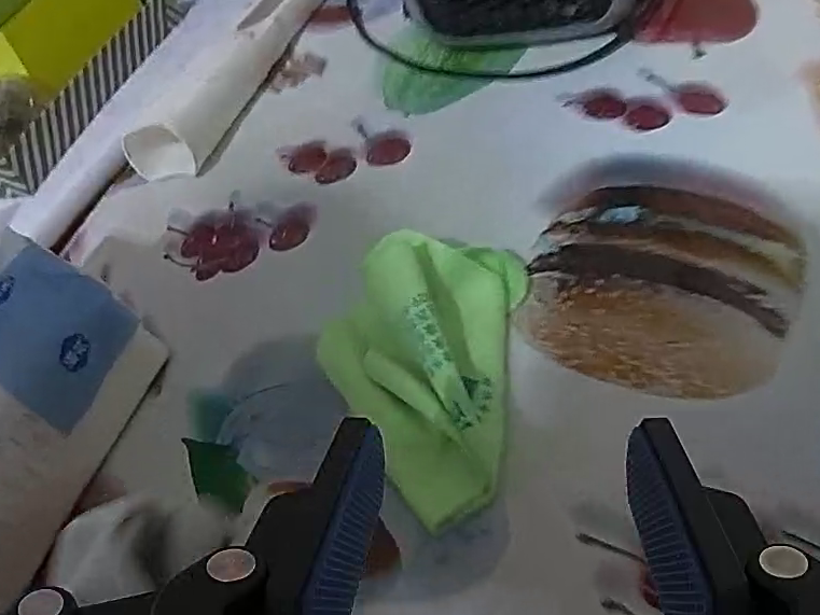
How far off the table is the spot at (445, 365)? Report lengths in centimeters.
1.7 cm
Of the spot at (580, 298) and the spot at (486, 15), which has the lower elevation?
the spot at (580, 298)
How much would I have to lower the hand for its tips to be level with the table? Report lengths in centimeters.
5.5 cm
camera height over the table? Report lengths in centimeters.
17.4 cm
